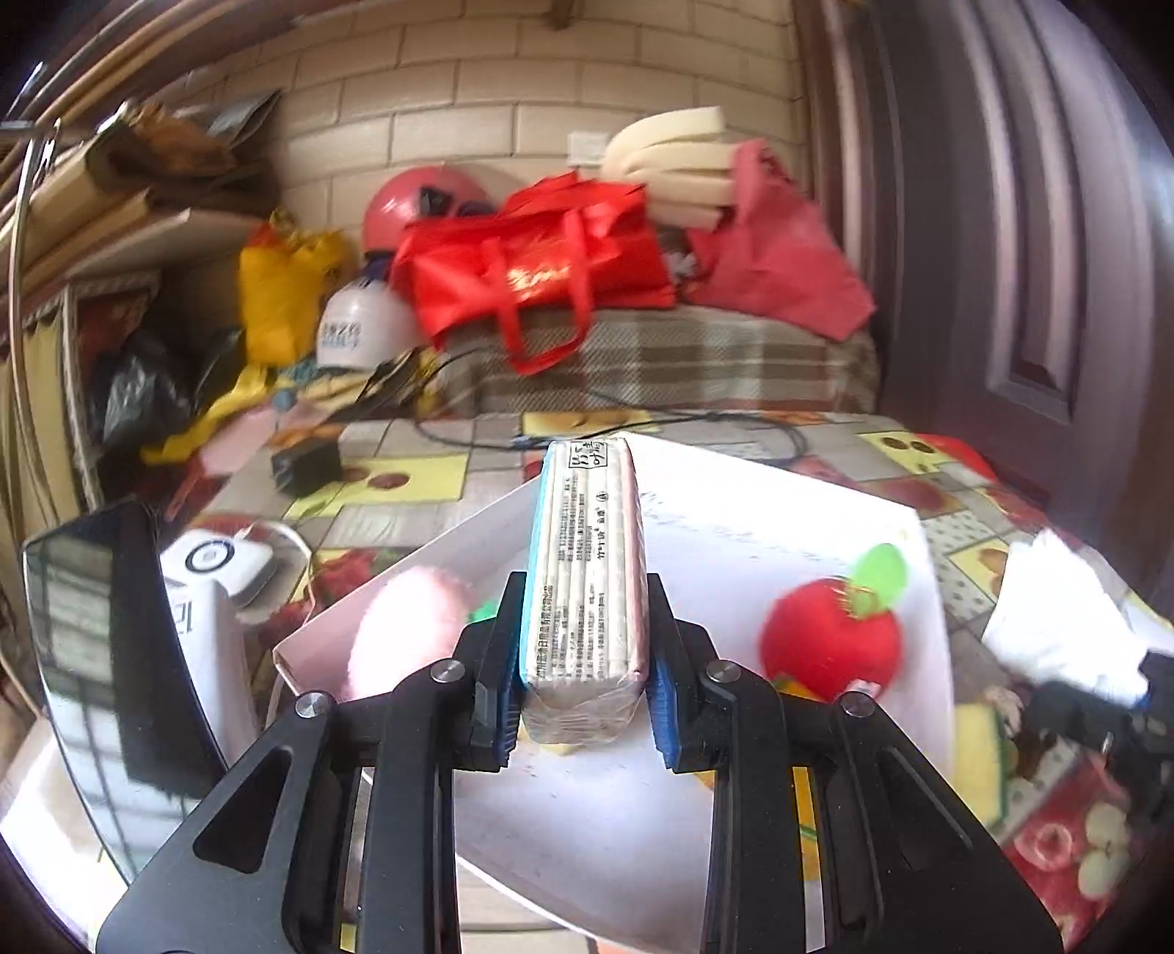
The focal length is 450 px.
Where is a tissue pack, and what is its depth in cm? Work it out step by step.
Location: (585, 569)
Opposite edges: (524, 595), (646, 595)
Size in pixels = 646 - 524 = 122 px
Actual size ≈ 2.5 cm
Depth = focal length × actual size / size in pixels = 450 × 2.5 / 122 = 9.2 cm
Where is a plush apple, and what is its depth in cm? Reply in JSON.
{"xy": [828, 632], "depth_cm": 15.5}
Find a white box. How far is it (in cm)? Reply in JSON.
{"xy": [740, 515], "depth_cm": 32.1}
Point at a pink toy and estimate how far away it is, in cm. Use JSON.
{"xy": [406, 625], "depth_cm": 14.3}
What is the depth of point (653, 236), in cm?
61.2
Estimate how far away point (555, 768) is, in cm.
14.8
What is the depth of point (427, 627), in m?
0.14
